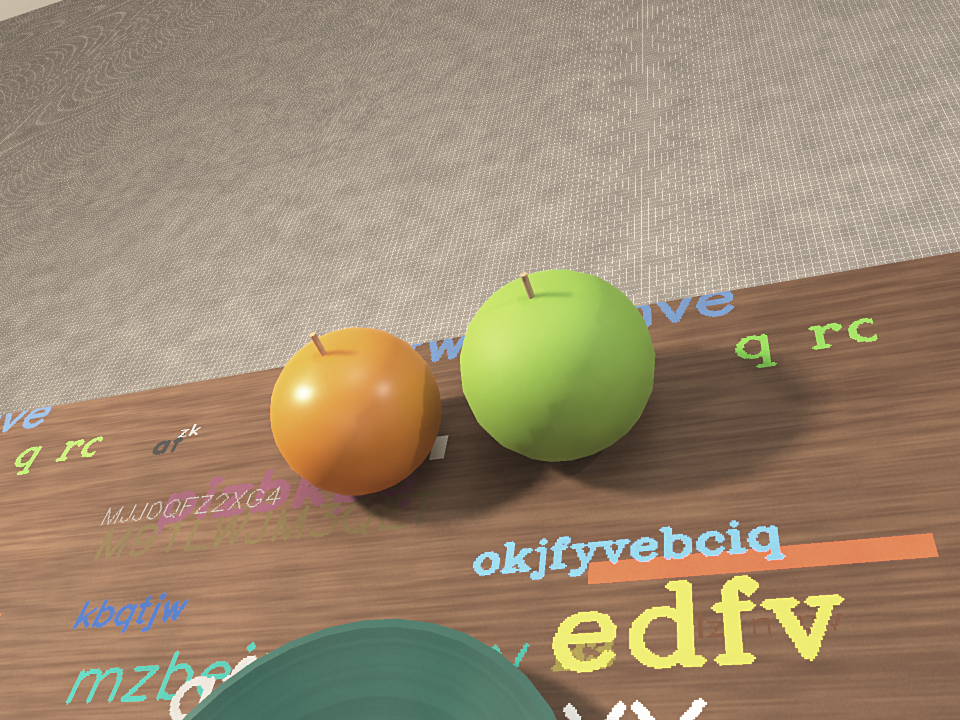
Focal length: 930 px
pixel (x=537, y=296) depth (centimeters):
32
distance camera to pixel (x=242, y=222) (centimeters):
219
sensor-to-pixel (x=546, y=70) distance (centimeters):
226
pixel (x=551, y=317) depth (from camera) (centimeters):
32
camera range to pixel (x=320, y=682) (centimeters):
30
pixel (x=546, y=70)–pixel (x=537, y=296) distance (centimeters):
206
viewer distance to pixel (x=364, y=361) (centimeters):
34
